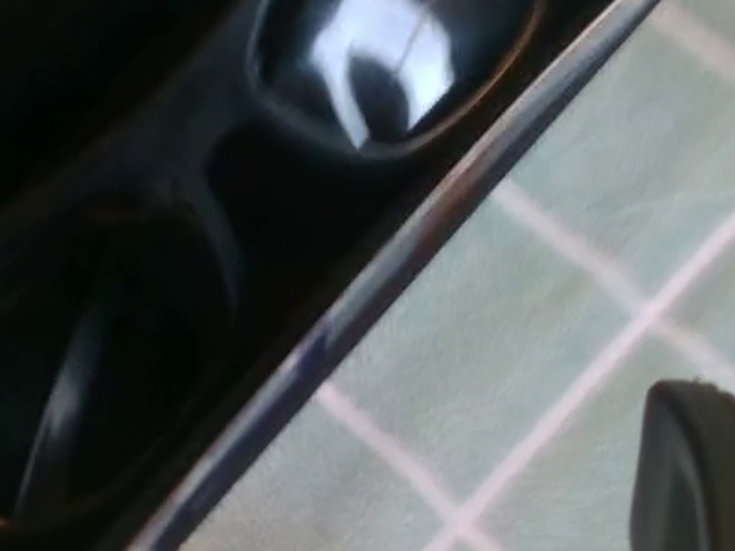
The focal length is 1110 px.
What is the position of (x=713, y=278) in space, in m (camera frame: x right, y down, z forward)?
(0.061, 0.000, 0.202)

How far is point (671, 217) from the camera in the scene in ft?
0.671

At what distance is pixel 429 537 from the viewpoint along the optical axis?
7.36 inches

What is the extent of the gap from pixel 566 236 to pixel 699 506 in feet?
0.396

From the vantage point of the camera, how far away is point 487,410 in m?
0.193

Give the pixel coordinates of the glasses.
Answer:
(208, 191)

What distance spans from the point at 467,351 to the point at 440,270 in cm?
1.5

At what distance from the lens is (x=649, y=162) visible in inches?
8.16

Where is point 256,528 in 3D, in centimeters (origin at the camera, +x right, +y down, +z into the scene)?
(-1.9, 4.2, 18.6)

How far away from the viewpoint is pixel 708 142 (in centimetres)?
20.8

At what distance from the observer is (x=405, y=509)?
18.8 cm

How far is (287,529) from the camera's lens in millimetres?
186

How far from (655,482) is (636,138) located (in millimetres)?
119

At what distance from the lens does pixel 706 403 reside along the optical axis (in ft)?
0.350
